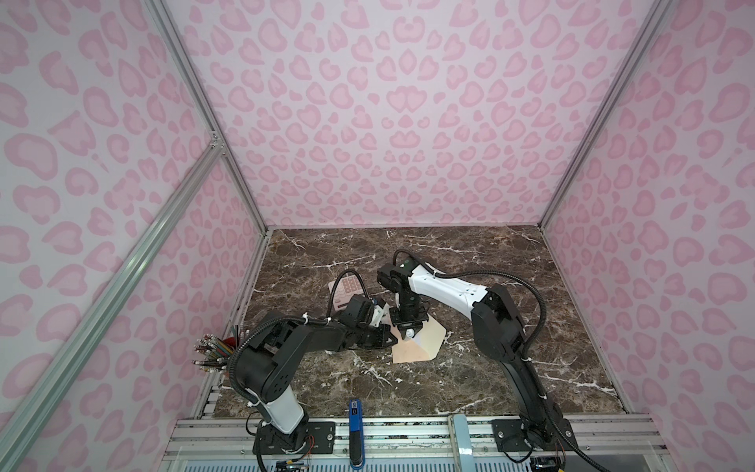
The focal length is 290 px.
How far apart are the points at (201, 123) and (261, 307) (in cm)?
60.2
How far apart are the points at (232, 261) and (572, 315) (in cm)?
118.4
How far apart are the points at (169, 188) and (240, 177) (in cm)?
30.0
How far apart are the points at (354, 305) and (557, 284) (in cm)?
74.1
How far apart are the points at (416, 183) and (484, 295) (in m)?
0.640
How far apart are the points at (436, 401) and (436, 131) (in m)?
0.819
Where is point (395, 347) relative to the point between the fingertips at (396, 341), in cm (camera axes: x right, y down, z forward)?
-0.3, 1.7, -0.6
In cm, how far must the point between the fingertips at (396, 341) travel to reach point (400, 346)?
2.1
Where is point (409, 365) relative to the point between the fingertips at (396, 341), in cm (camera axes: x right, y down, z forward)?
3.7, 5.9, -4.0
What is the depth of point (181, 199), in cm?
75.5
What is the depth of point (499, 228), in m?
1.226
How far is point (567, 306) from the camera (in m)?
0.991
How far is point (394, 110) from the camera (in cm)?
91.9
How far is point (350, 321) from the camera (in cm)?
76.2
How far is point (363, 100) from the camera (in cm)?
89.3
